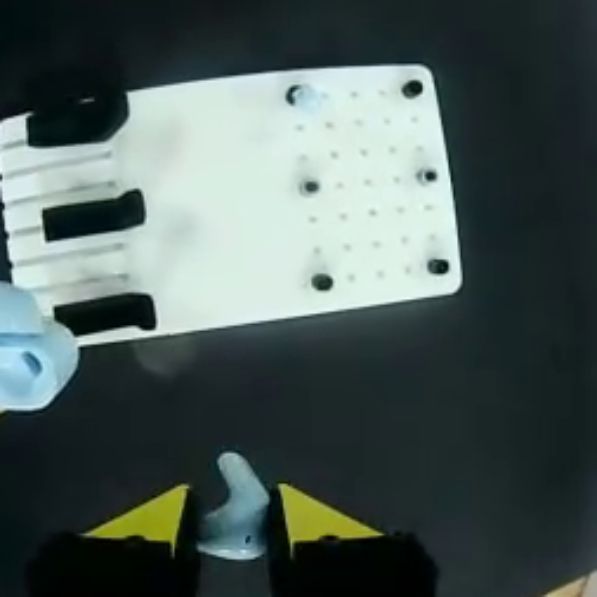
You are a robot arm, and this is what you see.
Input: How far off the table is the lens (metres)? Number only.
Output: 0.32
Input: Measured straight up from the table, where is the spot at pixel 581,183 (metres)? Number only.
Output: 0.00
